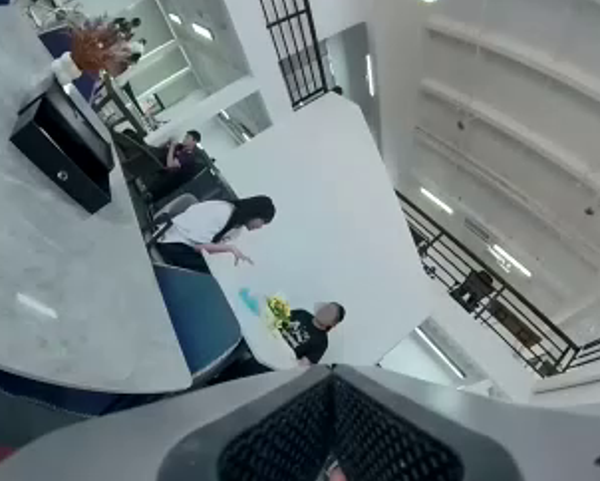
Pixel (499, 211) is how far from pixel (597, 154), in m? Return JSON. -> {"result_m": 2.58}
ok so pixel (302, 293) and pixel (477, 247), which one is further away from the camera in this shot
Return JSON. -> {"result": "pixel (477, 247)"}
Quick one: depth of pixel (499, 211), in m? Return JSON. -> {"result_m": 5.75}
